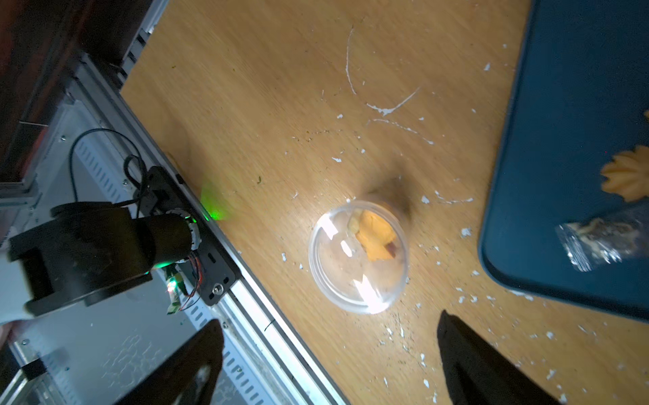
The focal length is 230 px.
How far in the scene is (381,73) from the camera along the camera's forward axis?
0.791 ft

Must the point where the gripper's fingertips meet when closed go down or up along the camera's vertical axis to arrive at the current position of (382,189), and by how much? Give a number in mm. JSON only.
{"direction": "up", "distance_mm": 62}

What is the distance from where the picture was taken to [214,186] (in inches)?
12.36

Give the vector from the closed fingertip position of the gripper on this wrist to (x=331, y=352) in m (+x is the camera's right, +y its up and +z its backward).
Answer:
(0.003, -0.128, -0.191)

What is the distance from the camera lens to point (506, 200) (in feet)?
0.71

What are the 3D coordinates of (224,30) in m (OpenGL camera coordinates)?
(-0.133, 0.203, -0.289)

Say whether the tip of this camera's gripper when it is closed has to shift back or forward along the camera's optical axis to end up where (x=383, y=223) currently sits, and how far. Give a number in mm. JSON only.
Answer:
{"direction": "forward", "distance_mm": 45}

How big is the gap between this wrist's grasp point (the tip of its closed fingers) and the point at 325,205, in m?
0.18

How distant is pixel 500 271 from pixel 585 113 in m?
0.15

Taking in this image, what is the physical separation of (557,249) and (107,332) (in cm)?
64.7

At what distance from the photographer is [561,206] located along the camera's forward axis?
205mm

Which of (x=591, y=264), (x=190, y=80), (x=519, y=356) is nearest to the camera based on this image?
(x=591, y=264)

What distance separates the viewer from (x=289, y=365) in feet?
0.99

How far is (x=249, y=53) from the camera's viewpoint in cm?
28.2

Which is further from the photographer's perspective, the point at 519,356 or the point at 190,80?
the point at 190,80

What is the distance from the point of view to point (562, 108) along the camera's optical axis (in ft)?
0.65

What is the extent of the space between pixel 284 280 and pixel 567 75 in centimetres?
34.5

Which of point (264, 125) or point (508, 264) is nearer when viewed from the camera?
point (508, 264)

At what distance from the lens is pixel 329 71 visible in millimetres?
257

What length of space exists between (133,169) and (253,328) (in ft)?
0.91

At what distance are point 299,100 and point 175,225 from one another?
0.21m

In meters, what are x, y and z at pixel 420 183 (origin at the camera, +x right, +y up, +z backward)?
(0.097, 0.017, -0.240)

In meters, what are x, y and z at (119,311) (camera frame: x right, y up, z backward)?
(-0.352, -0.174, -0.382)

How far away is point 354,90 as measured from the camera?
25.1cm

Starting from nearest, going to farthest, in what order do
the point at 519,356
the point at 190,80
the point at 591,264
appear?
the point at 591,264 → the point at 519,356 → the point at 190,80

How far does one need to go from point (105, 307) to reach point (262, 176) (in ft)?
1.23

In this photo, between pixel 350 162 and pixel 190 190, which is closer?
pixel 350 162
